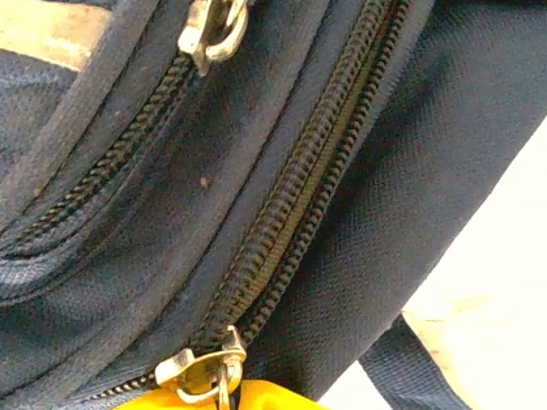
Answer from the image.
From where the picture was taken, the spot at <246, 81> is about 3.9 inches away.
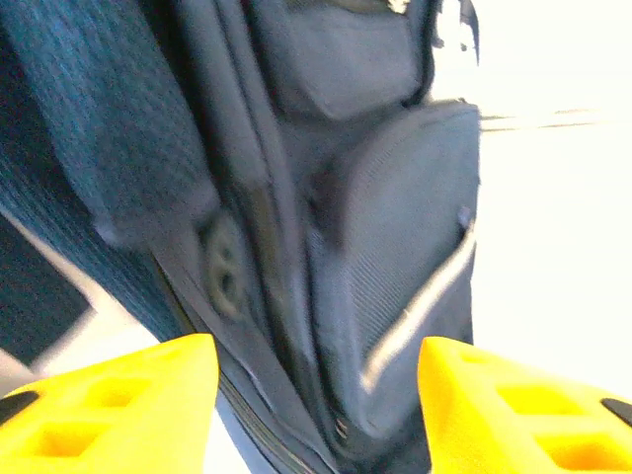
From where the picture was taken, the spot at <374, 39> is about 6.7 inches away.
